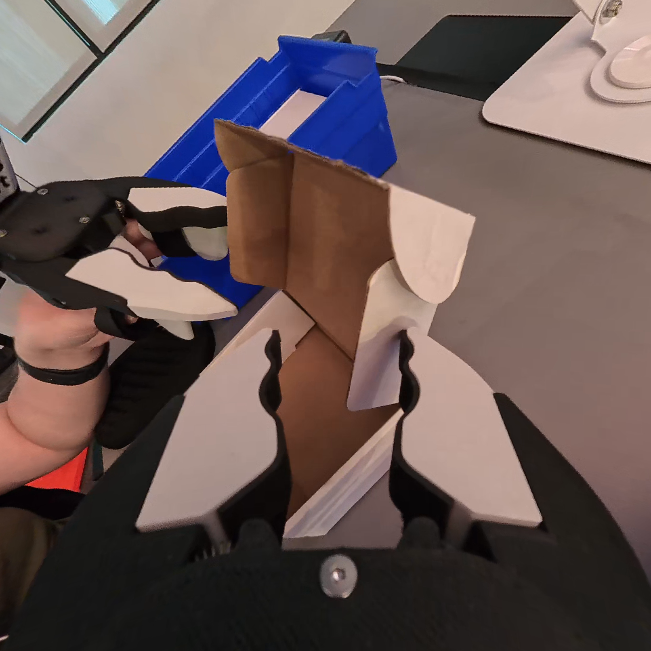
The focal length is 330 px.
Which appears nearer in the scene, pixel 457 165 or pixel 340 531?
pixel 340 531

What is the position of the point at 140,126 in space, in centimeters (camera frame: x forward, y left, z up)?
(239.0, 124.4, 133.6)

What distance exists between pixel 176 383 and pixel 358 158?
0.997ft

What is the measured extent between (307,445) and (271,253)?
0.151 m

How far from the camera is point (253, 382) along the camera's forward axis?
0.097 meters

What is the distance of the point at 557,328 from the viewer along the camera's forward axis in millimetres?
208

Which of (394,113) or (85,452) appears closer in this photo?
(394,113)

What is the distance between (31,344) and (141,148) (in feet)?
9.003

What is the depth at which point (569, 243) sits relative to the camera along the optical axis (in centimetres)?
23.1

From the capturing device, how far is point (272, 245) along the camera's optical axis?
0.226 m

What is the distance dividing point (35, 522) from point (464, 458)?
0.516 metres

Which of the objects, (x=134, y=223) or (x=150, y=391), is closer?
(x=134, y=223)

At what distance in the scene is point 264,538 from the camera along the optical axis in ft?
0.185

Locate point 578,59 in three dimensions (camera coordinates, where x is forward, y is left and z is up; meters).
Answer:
(0.303, -0.232, 0.242)

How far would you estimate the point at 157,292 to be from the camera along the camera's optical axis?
0.186 meters

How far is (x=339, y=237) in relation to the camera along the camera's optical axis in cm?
17.6

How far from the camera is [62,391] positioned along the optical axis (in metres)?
0.331

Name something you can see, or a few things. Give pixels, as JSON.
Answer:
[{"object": "white box", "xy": [296, 112]}]
